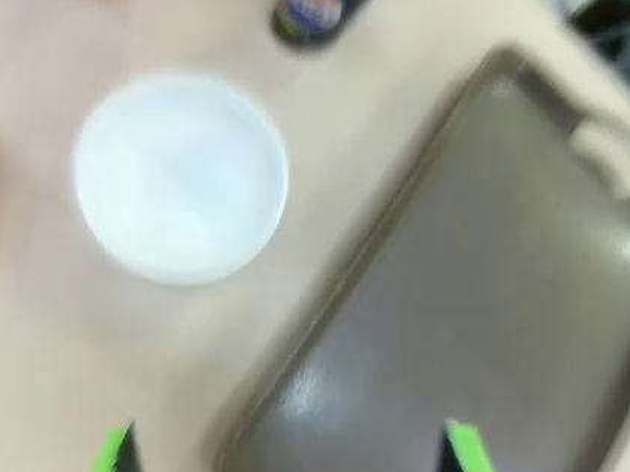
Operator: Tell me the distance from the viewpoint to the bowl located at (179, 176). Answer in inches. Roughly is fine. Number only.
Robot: 13
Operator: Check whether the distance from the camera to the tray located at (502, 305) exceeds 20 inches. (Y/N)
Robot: N.
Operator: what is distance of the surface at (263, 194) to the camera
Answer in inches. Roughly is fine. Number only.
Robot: 14
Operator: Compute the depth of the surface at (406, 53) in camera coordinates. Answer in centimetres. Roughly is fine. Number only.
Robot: 39
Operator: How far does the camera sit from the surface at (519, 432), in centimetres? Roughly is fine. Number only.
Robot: 38
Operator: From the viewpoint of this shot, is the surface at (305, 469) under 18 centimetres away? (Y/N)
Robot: N.
